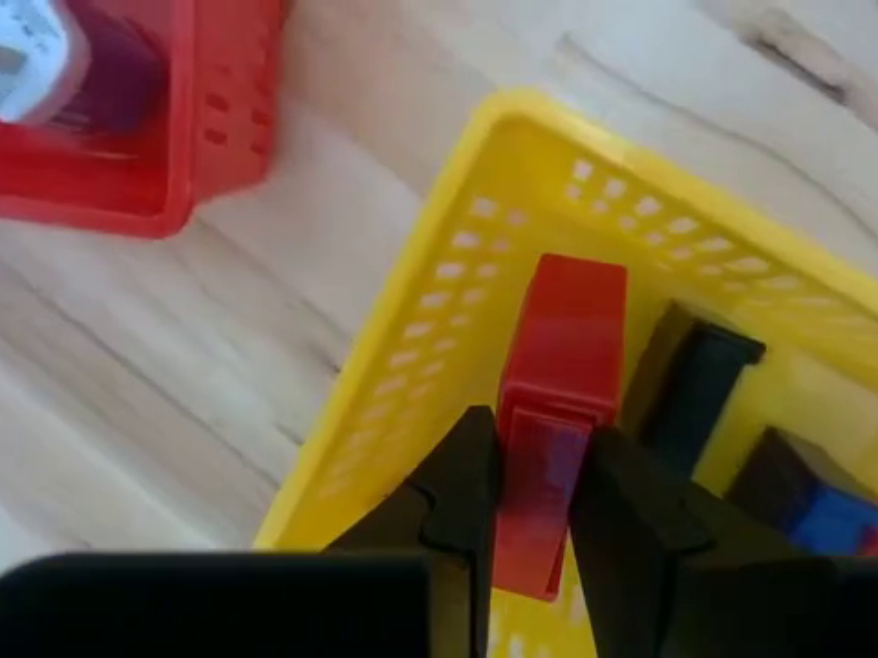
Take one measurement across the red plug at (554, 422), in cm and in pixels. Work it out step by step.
Physical size ≈ 6.2 cm
Endpoints: (525, 594), (582, 259)
Size in the image = √((582 − 525)² + (594 − 259)²) = 340 px
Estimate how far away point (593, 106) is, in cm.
14.9
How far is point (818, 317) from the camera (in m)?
0.117
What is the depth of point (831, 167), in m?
0.143
